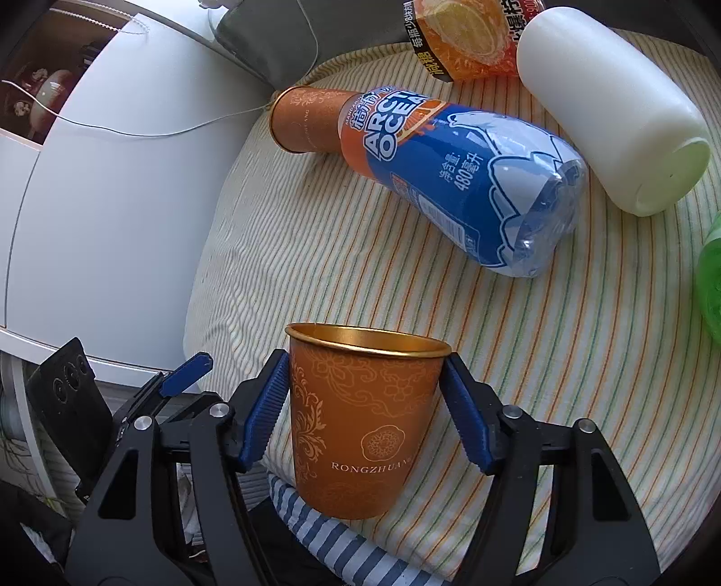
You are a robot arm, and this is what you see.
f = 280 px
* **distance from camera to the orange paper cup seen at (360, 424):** 9 centimeters.
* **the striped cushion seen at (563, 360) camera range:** 10 centimeters.
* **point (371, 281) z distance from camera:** 17 centimeters.
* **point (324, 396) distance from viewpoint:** 9 centimeters.
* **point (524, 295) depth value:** 12 centimeters.
